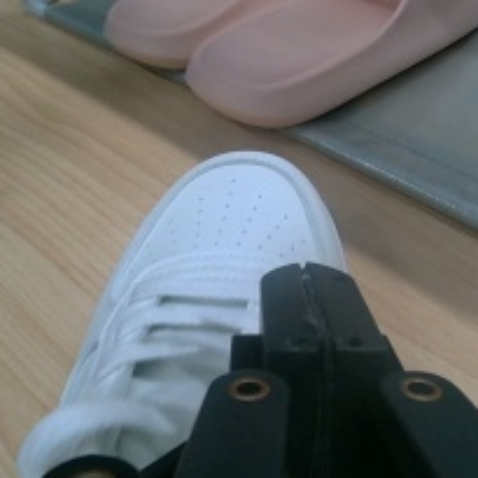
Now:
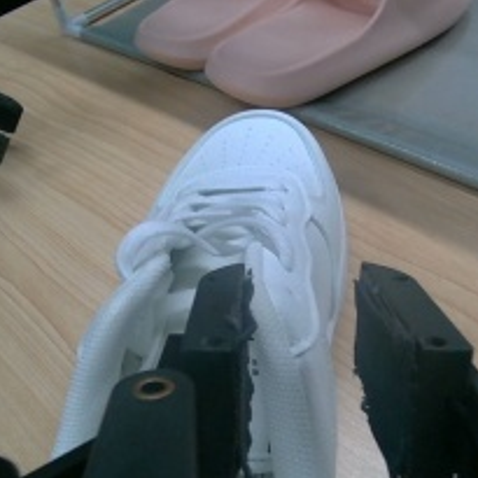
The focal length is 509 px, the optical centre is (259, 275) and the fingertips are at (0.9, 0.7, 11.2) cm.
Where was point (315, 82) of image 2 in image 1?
[319, 98]
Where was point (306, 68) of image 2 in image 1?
[308, 81]
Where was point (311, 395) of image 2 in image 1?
out of view
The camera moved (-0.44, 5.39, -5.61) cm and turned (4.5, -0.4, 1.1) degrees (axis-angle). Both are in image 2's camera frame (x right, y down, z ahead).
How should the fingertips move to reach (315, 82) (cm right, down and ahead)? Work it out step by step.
In image 1: (319, 98)
Lens distortion: small
Corrected for the turn = (319, 98) rotated by (-4.5, 0.4, -1.1) degrees = (318, 140)
Shift in y = 140 − 82 = 58 px
Pixels from centre = 140 − 275 = -135 px
Depth = (focal length × move down − pixels from centre × move ahead) ÷ shift = (509 × 5.39 − (-135) × (-5.61)) ÷ 58 = (2743.51 − 757.35) ÷ 58 = 1986.16 ÷ 58 = 34.2 cm
Right of the camera = (x − centre x) × depth ÷ focal length = (315 − 259) × 34.2 ÷ 509 = 3.8 cm
Down from the camera = (y − centre y) × depth ÷ focal length = (82 − 275) × 34.2 ÷ 509 = -13.0 cm
From the fingertips = (right, down, depth) − fingertips = (3.8, -13.0, 34.2) − (0.9, 0.7, 11.2) = (2.9, -13.7, 23.0) cm
If I closed now, would that point be between the fingertips? no
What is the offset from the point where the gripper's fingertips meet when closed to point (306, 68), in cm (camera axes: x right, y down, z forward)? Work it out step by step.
In image 1: (308, 81)
Lens distortion: small
Corrected for the turn = (308, 81) rotated by (-4.5, 0.4, -1.1) degrees = (307, 125)
Shift in y = 125 − 68 = 57 px
Pixels from centre = 125 − 275 = -150 px
Depth = (focal length × move down − pixels from centre × move ahead) ÷ shift = (509 × 5.39 − (-150) × (-5.61)) ÷ 57 = (2743.51 − 841.5) ÷ 57 = 1902.01 ÷ 57 = 33.4 cm
Right of the camera = (x − centre x) × depth ÷ focal length = (306 − 259) × 33.4 ÷ 509 = 3.1 cm
Down from the camera = (y − centre y) × depth ÷ focal length = (68 − 275) × 33.4 ÷ 509 = -13.6 cm
From the fingertips = (right, down, depth) − fingertips = (3.1, -13.6, 33.4) − (0.9, 0.7, 11.2) = (2.2, -14.3, 22.2) cm
If I closed now, would that point be between the fingertips? no
